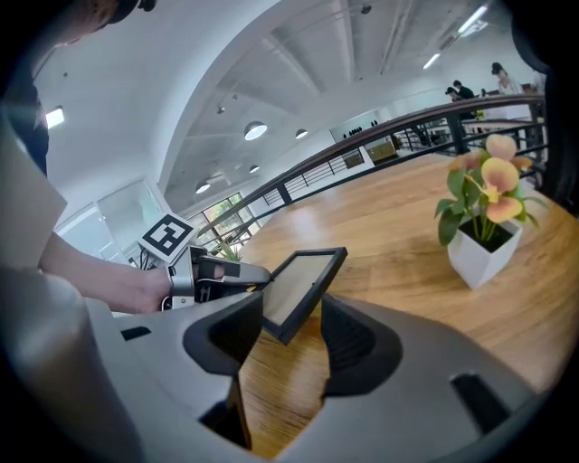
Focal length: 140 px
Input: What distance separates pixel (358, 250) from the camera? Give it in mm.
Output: Roughly 243 millimetres.
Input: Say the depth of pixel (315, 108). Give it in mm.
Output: Depth: 3954 millimetres.
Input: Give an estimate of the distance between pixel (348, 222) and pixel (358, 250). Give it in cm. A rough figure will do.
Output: Around 13 centimetres.
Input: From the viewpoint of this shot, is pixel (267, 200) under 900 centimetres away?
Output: Yes
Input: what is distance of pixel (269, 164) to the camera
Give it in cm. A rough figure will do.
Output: 592 centimetres from the camera.
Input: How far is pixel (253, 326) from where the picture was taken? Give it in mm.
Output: It's about 82 millimetres away.
